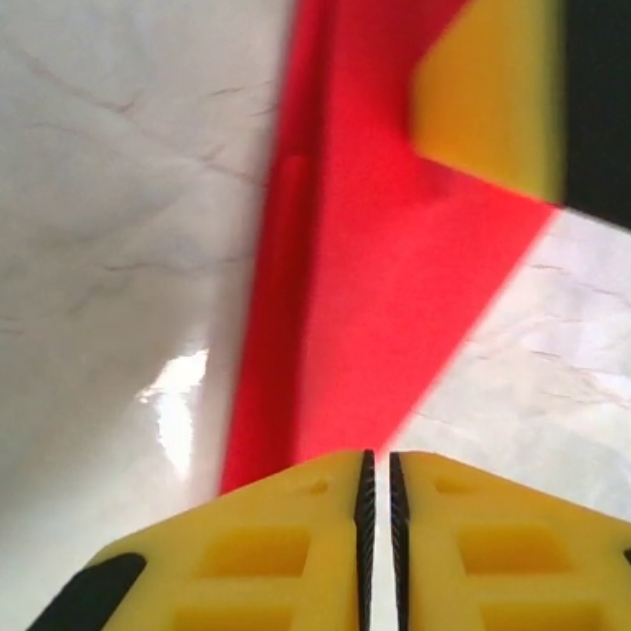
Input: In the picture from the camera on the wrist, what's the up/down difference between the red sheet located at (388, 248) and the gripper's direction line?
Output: up by 0.6 inches
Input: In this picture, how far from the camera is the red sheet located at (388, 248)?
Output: approximately 5.0 inches
